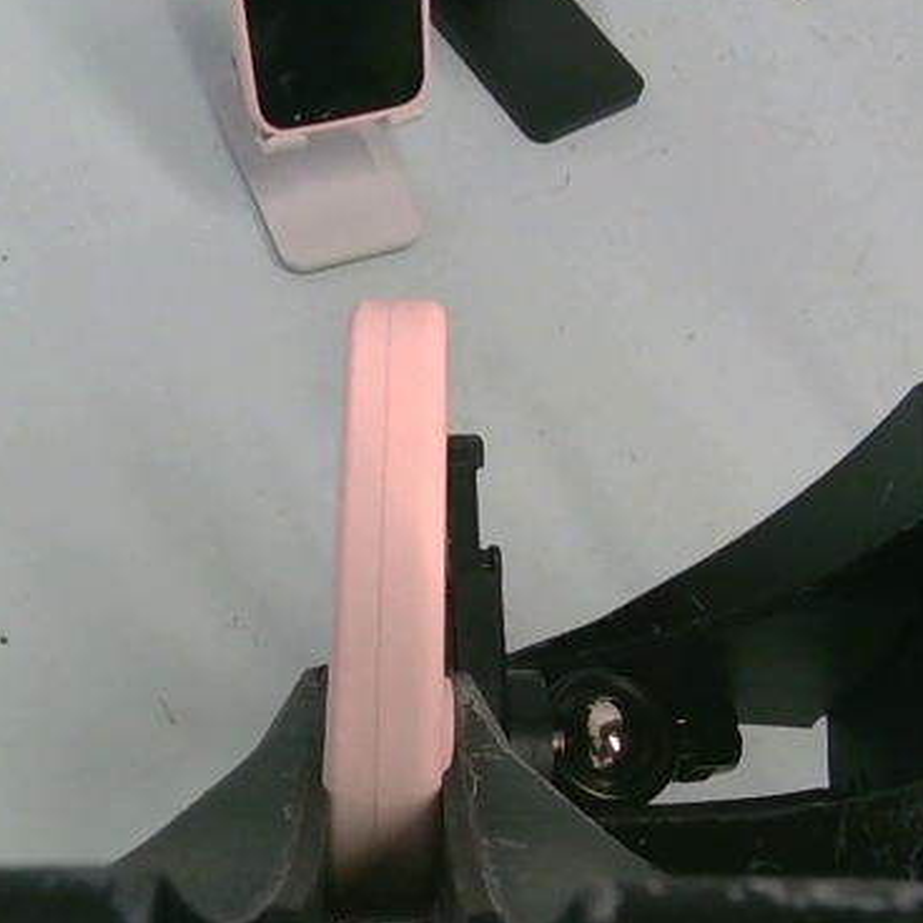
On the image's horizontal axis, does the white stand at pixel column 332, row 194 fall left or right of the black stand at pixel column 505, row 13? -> Left
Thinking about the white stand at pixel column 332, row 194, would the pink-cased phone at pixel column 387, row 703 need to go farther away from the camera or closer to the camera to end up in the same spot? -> Farther
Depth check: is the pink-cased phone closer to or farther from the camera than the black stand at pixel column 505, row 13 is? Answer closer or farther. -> Closer
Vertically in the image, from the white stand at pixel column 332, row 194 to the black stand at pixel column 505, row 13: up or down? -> Up
